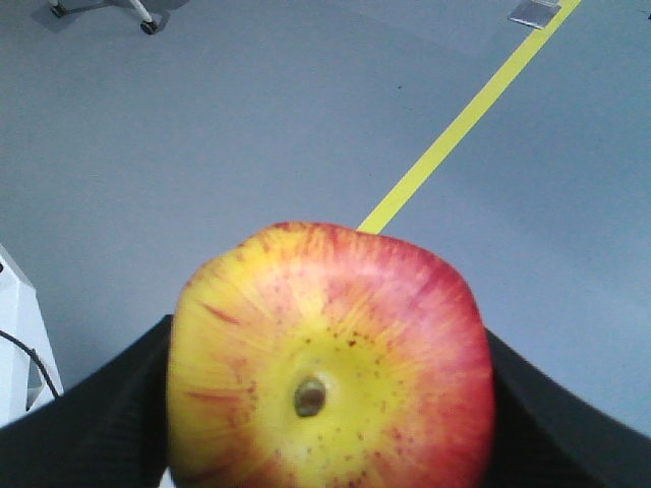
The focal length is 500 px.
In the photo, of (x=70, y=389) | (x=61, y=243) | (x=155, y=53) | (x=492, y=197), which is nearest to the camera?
(x=70, y=389)

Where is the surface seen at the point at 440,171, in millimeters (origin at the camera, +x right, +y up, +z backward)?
(317, 149, -1361)

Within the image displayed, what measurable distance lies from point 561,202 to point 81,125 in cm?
154.7

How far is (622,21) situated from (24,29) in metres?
2.265

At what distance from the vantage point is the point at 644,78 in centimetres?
136.6

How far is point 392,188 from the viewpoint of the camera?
1.370m

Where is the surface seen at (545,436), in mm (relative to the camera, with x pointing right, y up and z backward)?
(33, -32, -76)

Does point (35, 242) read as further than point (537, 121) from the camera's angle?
Yes

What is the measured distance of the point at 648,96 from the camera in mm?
1335

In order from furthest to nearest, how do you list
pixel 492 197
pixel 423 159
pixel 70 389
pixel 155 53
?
pixel 155 53 > pixel 423 159 > pixel 492 197 > pixel 70 389

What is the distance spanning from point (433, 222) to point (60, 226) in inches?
44.01

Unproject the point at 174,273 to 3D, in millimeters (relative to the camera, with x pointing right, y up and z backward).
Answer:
(-407, -130, -1382)

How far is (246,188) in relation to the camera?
1.476 meters

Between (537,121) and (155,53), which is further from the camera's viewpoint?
(155,53)

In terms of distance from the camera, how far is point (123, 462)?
0.083 meters

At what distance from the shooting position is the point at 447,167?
53.72 inches

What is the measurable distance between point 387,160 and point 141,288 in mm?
762

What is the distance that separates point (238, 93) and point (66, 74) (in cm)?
75.1

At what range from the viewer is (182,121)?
1679 millimetres

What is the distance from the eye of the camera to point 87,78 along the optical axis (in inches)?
74.87

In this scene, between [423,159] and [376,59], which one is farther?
[376,59]

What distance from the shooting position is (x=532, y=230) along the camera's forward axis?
3.988 feet

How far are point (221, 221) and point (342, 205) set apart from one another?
0.351m
